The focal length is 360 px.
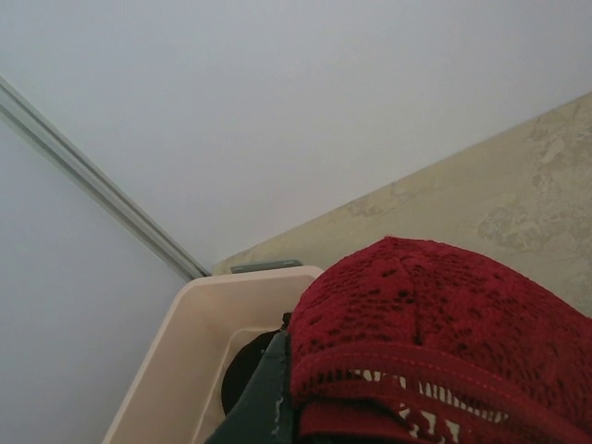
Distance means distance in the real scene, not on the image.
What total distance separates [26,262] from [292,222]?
400 millimetres

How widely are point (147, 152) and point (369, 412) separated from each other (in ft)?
1.851

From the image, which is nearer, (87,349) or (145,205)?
(87,349)

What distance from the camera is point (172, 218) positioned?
63.6 cm

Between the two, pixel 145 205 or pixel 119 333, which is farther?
pixel 145 205

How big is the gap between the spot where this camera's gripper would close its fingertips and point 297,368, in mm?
25

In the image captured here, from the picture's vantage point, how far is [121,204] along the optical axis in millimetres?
585

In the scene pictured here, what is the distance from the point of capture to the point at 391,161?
1.968 feet

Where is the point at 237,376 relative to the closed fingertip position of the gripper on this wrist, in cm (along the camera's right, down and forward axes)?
(-7.6, 15.8, 35.3)

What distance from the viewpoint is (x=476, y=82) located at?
52.2 cm

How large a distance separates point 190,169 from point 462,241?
1.369ft

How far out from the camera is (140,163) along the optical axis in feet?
1.831

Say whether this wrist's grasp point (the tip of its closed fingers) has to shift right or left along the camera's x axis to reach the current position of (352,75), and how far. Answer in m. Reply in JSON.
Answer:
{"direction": "right", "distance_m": 0.076}

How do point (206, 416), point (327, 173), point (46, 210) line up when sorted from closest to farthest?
point (206, 416)
point (46, 210)
point (327, 173)

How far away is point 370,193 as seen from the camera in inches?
24.95

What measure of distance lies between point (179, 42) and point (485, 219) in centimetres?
46.0

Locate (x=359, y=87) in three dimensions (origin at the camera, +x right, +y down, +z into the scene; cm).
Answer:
(8.8, -19.3, 51.2)

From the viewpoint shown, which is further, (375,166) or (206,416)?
(375,166)

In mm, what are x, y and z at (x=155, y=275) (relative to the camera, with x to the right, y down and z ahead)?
(-244, 90, 622)

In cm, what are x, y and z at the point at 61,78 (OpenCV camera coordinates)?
(-30.8, -18.9, 46.7)

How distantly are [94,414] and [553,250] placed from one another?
0.566m

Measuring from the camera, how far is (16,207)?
1.435 feet

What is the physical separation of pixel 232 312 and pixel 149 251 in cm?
24.5

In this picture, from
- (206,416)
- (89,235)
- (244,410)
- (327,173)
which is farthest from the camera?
(327,173)

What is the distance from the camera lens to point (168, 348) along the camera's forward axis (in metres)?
0.418

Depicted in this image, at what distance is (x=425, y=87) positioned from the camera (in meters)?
0.520

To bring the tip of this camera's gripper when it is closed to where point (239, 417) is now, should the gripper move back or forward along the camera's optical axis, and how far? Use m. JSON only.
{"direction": "back", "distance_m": 0.040}
